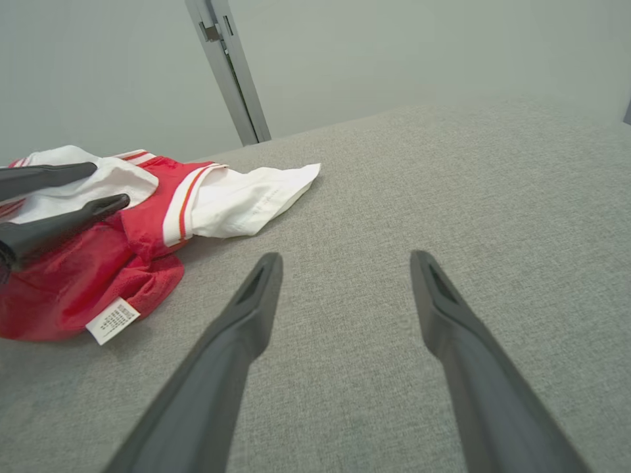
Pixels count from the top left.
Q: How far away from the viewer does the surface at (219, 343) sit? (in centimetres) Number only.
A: 7.5
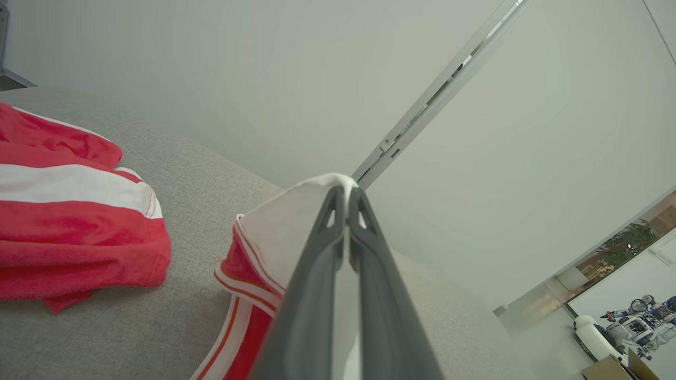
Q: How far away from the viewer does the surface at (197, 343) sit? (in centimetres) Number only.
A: 20.9
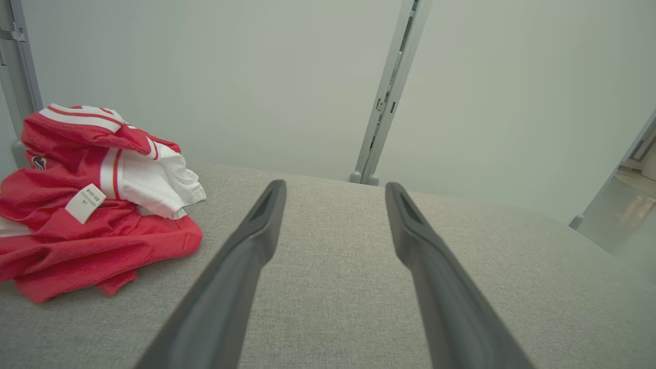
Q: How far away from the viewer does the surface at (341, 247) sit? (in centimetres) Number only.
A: 32.5
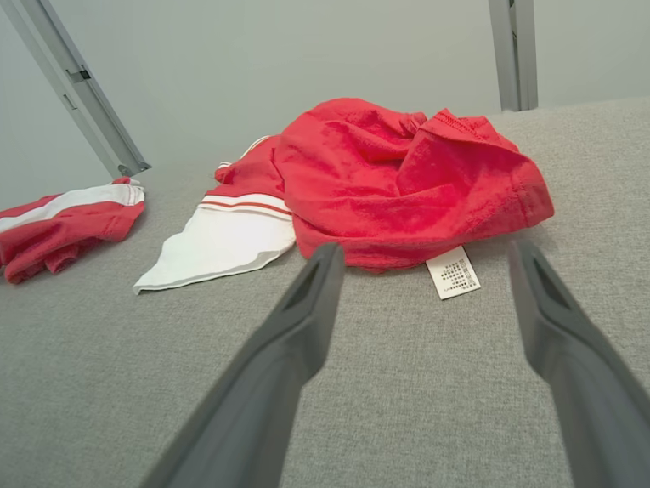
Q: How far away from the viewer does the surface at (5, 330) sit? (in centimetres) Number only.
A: 41.8
